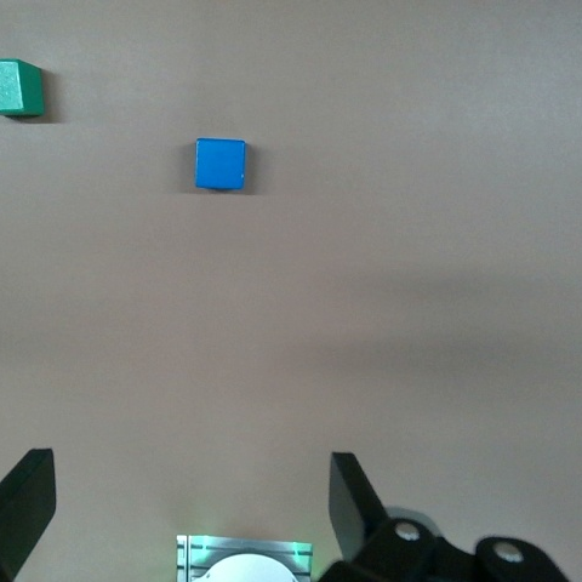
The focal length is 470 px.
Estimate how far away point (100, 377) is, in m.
0.606
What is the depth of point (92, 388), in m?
0.610
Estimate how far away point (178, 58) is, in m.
0.498
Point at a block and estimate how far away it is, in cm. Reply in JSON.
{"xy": [9, 84], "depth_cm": 47.1}
